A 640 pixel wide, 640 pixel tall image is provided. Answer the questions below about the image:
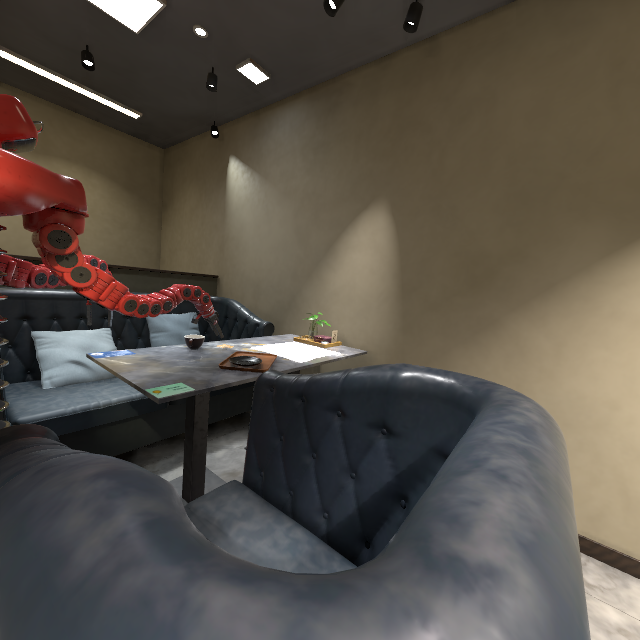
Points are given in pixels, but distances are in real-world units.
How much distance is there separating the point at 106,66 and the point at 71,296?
72.48 inches

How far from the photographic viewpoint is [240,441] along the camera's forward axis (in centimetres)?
215.8

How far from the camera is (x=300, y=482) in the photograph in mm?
946

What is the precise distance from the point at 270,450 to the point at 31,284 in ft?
3.411

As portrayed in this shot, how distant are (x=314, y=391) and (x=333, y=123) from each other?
2.151 m

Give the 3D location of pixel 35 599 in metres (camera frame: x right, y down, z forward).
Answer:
(-0.172, 0.169, 0.182)

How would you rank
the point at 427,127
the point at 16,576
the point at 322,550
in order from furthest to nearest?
1. the point at 427,127
2. the point at 322,550
3. the point at 16,576

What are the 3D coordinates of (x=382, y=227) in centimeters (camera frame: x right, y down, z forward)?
(42.2, -62.5, 203.2)

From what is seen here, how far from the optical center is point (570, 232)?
1.443 metres

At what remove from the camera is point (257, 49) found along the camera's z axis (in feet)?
6.669

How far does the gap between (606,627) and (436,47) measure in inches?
112.63

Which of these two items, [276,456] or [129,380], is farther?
[129,380]

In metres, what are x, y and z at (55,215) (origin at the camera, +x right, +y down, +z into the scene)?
(-0.767, -0.303, 0.873)

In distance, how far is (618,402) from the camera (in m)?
1.359

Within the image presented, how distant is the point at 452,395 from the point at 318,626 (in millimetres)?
620

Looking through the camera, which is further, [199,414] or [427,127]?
[427,127]

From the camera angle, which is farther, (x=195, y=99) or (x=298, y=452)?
(x=195, y=99)

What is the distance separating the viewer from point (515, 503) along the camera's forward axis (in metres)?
0.266

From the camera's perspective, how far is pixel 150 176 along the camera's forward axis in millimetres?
3726

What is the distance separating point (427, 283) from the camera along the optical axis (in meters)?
1.860

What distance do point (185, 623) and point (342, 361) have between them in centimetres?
212.3

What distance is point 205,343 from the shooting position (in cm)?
185.2

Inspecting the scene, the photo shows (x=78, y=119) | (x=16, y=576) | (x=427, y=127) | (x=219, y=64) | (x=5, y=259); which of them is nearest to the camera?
(x=16, y=576)
